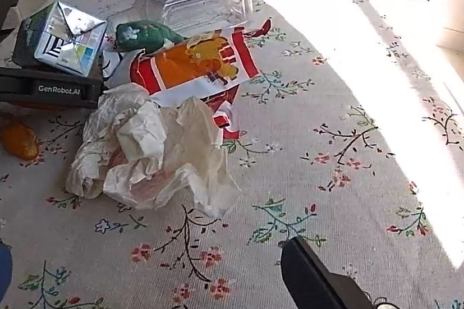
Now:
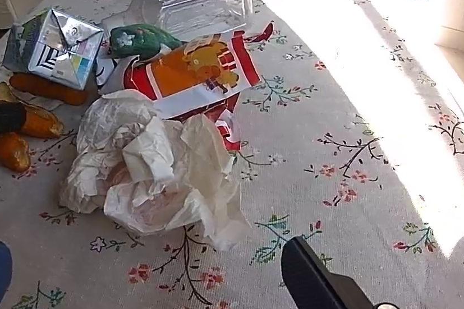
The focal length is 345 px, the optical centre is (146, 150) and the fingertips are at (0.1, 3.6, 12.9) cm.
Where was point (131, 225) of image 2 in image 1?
[127, 200]
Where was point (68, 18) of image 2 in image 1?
[73, 9]
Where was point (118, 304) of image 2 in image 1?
[120, 281]
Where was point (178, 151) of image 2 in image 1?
[174, 133]
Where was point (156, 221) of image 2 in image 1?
[151, 195]
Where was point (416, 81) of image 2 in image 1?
[410, 76]
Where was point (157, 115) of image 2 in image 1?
[152, 101]
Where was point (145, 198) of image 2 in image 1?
[142, 176]
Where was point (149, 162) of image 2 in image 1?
[138, 139]
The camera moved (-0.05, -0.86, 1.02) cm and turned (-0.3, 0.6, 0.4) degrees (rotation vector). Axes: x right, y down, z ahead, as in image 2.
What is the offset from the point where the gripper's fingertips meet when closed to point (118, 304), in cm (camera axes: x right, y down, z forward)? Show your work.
In image 1: (120, 281)
Lens distortion: too large to triangulate
Depth by eye ~ 14.9 cm
Right of the camera ~ -1.3 cm
Down from the camera ~ 7.2 cm
From the fingertips = (right, down, depth) - fingertips = (-1.3, 7.2, 14.9) - (0.1, 3.6, 12.9) = (-1.4, 3.6, 2.0) cm
If I closed now, would that point be between the fingertips? no
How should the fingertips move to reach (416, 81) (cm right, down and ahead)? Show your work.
In image 1: (410, 76)
Lens distortion: too large to triangulate
Depth by eye ~ 20.7 cm
Right of the camera ~ 21.3 cm
Down from the camera ~ -5.4 cm
From the fingertips = (right, down, depth) - fingertips = (21.3, -5.4, 20.7) - (0.1, 3.6, 12.9) = (21.2, -9.0, 7.8) cm
If I closed now, would that point be between the fingertips? no
